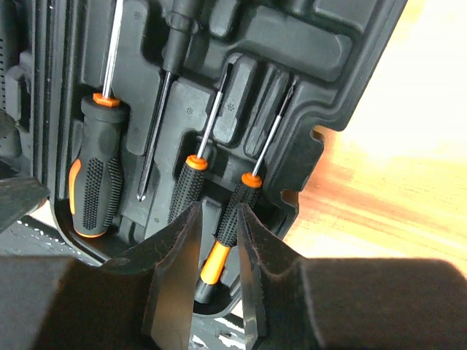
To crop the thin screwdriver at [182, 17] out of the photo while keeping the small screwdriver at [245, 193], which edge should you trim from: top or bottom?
Top

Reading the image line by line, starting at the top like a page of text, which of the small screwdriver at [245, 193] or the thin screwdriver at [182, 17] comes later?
The small screwdriver

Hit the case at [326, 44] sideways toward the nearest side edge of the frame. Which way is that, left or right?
Right

